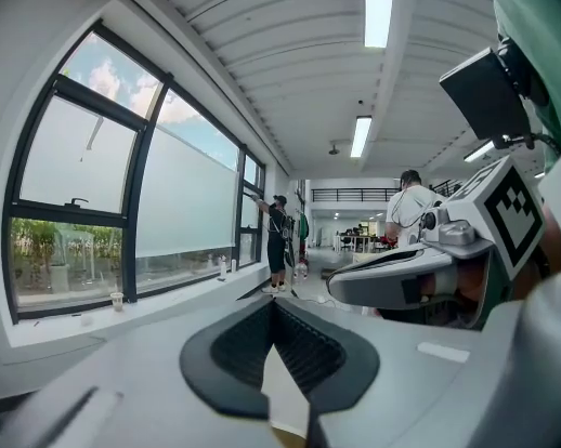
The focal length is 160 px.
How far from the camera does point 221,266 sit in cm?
213.4

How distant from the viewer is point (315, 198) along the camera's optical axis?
4.882 metres

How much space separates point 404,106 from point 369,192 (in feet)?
10.063

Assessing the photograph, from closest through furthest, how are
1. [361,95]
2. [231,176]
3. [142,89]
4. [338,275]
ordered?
[338,275] → [142,89] → [361,95] → [231,176]

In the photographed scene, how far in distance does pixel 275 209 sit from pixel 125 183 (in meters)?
2.054

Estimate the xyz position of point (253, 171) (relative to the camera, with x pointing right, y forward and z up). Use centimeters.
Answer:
(-53.6, 319.2, 107.6)

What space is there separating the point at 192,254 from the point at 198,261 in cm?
15.3

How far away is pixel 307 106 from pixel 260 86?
2.402 ft

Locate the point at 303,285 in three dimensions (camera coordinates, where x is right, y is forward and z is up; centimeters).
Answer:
(46.4, 309.5, -120.5)

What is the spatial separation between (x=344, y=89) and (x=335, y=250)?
4.138m

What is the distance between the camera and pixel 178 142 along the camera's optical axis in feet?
4.651

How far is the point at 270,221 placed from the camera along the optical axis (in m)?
2.730

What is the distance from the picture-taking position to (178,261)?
153.6 cm

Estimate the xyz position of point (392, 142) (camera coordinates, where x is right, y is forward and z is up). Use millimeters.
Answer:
(2209, 2648, 1572)

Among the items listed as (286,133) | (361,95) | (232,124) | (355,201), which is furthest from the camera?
(355,201)

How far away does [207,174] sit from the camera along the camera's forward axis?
1911 millimetres

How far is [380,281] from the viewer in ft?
0.322

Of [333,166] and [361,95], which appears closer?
[361,95]

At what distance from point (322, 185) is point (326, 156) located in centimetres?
140.8

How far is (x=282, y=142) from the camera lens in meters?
3.069

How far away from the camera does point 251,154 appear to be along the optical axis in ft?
9.704

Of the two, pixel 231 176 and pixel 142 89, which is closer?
pixel 142 89

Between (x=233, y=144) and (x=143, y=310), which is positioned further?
(x=233, y=144)
